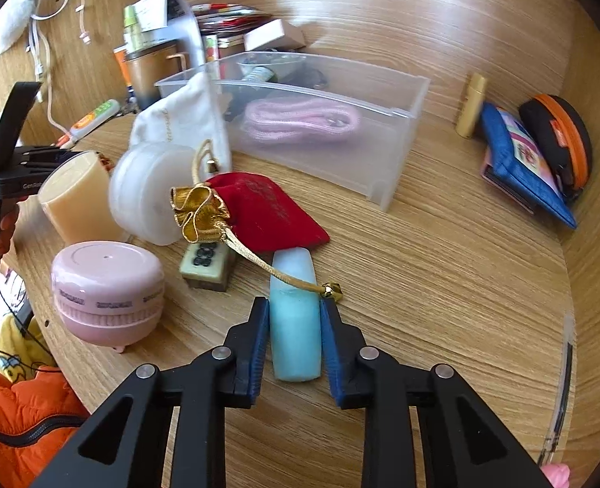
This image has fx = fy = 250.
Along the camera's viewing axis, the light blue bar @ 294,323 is 11cm out.
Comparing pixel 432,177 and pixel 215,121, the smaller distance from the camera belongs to pixel 215,121.
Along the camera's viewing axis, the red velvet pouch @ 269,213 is 13cm out.
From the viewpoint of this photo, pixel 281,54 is 26cm away.
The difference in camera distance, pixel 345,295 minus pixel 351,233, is -3cm.
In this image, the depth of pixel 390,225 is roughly 17cm.
